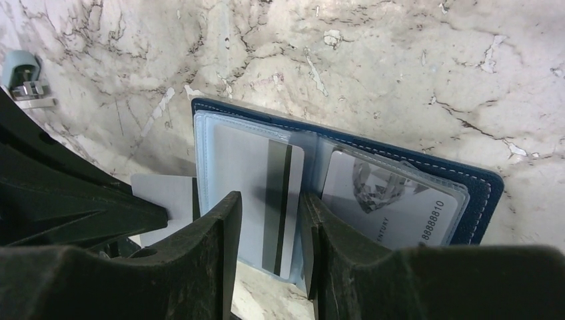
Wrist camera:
Question: Robot, is the card at [399, 210] under 0.04 metres from your finger tips? True or false?
Answer: False.

